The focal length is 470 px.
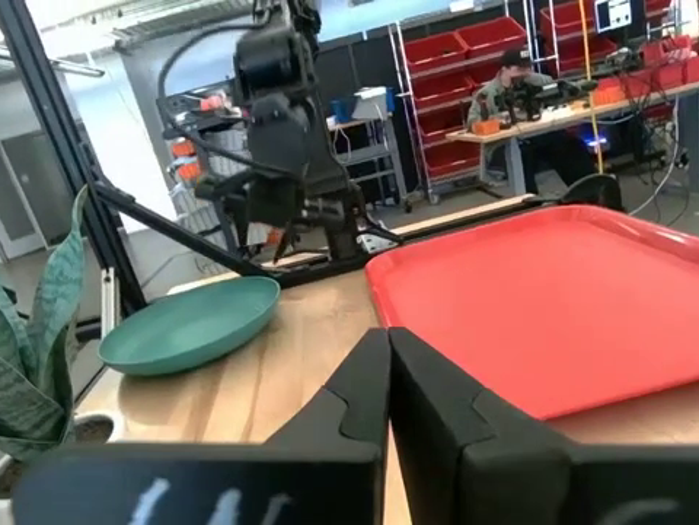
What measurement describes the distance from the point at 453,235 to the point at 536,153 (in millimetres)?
2589

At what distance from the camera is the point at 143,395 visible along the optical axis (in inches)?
21.37

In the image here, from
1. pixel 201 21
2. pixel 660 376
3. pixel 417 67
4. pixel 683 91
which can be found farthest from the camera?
pixel 201 21

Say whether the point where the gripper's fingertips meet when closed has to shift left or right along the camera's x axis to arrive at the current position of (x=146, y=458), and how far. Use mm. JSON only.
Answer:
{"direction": "left", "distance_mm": 23}

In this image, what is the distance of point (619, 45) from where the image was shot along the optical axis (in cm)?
352.3

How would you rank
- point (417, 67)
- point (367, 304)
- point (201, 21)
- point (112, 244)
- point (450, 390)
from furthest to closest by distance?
point (201, 21), point (417, 67), point (112, 244), point (367, 304), point (450, 390)

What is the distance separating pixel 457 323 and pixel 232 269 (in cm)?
39.2

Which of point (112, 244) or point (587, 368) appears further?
point (112, 244)

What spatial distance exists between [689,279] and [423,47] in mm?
4295

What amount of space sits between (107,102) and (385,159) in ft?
10.060

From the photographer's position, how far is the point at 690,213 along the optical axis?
275.1 cm

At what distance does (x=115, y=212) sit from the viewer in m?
0.730

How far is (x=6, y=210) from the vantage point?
15.491 ft

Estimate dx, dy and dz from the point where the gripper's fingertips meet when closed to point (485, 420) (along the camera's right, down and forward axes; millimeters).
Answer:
(11, 2, -45)

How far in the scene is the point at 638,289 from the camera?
1.625ft

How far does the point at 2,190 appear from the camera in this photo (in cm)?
468.3

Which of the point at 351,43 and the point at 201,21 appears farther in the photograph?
the point at 201,21

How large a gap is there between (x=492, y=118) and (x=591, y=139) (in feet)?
2.664

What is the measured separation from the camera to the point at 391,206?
457.8cm

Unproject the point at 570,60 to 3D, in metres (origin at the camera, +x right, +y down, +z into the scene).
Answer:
(1.787, -1.634, 3.856)

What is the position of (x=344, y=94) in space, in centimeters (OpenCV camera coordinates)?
(-5.0, -157.4, 443.0)

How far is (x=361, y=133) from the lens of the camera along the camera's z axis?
4.389 metres

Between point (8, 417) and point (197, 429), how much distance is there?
7.30 inches

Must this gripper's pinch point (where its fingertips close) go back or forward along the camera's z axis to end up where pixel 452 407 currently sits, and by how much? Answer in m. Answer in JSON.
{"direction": "back", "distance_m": 0.041}

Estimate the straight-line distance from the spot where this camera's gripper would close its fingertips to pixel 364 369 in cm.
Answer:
2.7

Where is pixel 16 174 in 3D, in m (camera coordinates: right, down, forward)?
(-3.390, -0.896, 4.688)

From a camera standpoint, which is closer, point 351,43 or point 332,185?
point 332,185
